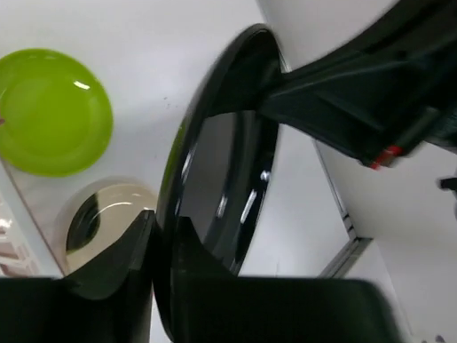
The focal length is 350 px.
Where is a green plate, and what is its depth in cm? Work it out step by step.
Pixel: (52, 103)
Endpoints: (43, 49), (56, 175)
Apparent size = √((56 − 43)² + (175 − 49)²) = 127 px
Physical size ≈ 14.7 cm
Distance = focal length × physical size / apparent size = 350 × 14.7 / 127 = 40.5 cm
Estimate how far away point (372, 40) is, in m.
0.203
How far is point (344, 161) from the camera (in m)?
0.736
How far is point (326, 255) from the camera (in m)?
0.679
